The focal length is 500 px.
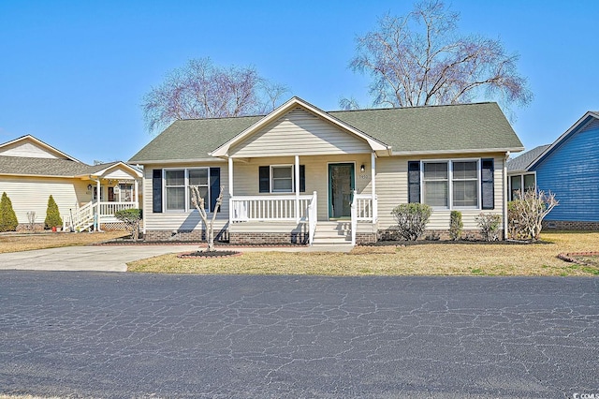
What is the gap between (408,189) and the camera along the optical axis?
57.1ft

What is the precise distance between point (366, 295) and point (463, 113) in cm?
1345

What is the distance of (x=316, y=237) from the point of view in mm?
16641

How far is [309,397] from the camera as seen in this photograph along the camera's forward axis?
3996mm

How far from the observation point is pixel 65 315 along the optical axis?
700cm

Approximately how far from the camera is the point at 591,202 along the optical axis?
2150 cm

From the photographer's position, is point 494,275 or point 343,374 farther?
point 494,275

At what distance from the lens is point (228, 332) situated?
599 centimetres

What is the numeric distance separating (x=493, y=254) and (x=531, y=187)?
44.7 feet

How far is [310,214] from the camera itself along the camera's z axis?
53.0 feet

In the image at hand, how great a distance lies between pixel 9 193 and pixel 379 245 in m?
22.2

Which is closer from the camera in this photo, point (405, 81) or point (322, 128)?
point (322, 128)

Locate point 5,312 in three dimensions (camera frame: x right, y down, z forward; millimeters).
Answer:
(-4242, 1625, 7238)

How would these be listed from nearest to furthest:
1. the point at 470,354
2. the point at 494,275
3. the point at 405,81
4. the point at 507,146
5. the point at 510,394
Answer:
1. the point at 510,394
2. the point at 470,354
3. the point at 494,275
4. the point at 507,146
5. the point at 405,81

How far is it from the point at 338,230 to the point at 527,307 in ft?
33.7

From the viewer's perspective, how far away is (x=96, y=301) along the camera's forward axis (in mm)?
7953

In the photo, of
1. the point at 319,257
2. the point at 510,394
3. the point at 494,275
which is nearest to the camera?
the point at 510,394

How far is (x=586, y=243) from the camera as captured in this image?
52.1 feet

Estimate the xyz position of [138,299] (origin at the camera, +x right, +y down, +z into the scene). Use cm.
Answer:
(-258, 160, 807)

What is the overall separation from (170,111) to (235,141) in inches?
1018

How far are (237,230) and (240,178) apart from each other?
2.37m

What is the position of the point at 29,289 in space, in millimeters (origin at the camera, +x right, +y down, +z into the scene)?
(-4881, 1633, 9078)
